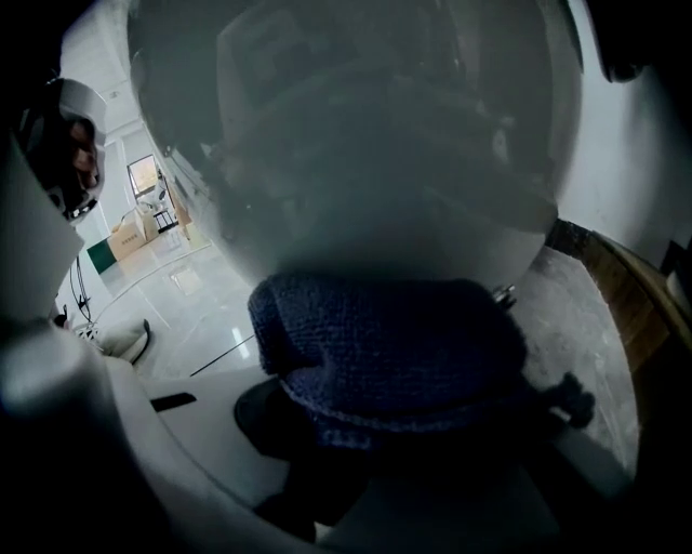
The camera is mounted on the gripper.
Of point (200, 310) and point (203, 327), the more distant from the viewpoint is point (200, 310).
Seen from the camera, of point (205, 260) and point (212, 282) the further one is point (205, 260).
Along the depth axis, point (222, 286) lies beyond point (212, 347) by 114 millimeters.
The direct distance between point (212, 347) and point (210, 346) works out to 4 millimeters.
